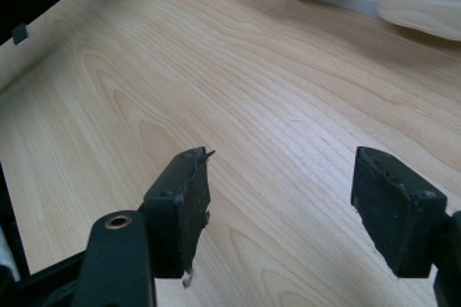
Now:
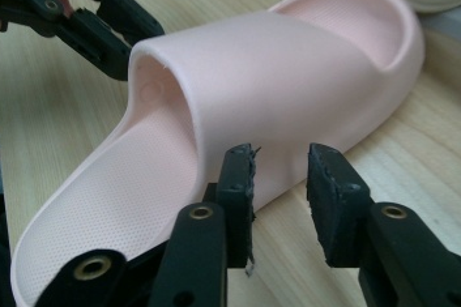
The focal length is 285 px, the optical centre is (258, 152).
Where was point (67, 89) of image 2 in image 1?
[56, 95]
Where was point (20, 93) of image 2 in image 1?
[13, 105]
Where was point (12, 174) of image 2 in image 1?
[12, 169]
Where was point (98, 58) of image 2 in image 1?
moved
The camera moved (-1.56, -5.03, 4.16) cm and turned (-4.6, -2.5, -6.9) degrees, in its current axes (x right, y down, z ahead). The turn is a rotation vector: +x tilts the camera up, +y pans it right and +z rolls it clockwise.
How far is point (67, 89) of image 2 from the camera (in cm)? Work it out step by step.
In image 1: (56, 95)
Lens distortion: small
With the camera's turn undone = (56, 95) rotated by (4.6, 2.5, 6.9) degrees = (79, 50)
Parallax in y = 50 − 89 = -39 px
Pixels from centre = 50 − 152 = -102 px
Depth = (focal length × move down − pixels from centre × move ahead) / parallax = (285 × (-5.03) − (-102) × 4.16) / (-39) = (-1433.55 − (-424.32)) / (-39) = -1009.23 / (-39) = 25.9 cm
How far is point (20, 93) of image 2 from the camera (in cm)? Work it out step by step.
In image 1: (13, 105)
Lens distortion: small
With the camera's turn undone = (13, 105) rotated by (4.6, 2.5, 6.9) degrees = (38, 55)
Parallax in y = 55 − 93 = -38 px
Pixels from centre = 55 − 152 = -97 px
Depth = (focal length × move down − pixels from centre × move ahead) / parallax = (285 × (-5.03) − (-97) × 4.16) / (-38) = (-1433.55 − (-403.52)) / (-38) = -1030.03 / (-38) = 27.1 cm
